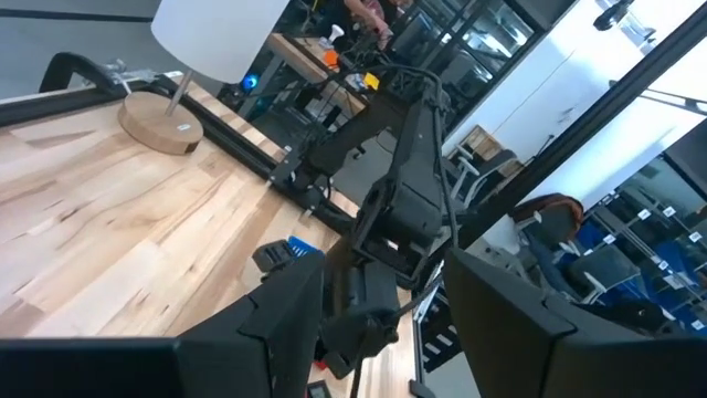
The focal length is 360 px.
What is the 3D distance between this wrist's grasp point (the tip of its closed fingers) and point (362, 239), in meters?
0.24

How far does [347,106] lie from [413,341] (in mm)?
1503

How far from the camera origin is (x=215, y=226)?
594 mm

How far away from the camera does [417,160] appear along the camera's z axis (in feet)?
1.27

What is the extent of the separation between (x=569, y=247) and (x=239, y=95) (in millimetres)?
4156

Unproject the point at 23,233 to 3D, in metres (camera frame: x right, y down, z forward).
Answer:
(-0.366, 0.034, 0.391)

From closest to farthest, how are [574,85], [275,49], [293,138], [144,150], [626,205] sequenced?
[144,150] → [275,49] → [293,138] → [574,85] → [626,205]

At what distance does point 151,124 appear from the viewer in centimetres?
62.6

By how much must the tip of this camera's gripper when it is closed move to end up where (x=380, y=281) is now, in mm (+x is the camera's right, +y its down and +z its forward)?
(13, 53, 221)

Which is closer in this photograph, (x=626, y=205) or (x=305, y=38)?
(x=305, y=38)

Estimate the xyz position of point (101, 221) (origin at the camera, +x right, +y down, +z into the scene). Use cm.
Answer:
(-33.2, 2.5, 46.3)

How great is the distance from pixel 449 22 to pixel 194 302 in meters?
3.49

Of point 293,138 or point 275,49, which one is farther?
point 293,138

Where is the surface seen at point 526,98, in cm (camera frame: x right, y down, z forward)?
(192.5, -116.8, 401.1)

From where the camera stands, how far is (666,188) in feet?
13.05

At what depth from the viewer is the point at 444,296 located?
88.1 centimetres

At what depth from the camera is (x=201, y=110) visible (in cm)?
79.5

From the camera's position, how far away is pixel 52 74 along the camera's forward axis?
608 mm

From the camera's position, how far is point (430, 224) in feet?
1.17

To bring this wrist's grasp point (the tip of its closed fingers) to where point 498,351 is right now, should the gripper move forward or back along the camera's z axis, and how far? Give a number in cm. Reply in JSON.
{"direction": "back", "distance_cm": 3.5}

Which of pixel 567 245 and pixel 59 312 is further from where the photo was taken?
pixel 567 245

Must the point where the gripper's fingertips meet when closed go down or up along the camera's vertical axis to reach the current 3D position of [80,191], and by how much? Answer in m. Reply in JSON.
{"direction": "up", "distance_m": 0.034}

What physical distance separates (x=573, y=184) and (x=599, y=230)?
640 mm

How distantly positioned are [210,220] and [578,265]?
445.1 centimetres

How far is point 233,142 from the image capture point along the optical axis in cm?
80.9

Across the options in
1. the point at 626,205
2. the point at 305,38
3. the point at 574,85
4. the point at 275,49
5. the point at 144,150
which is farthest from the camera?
the point at 626,205

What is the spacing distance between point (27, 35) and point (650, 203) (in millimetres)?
5709
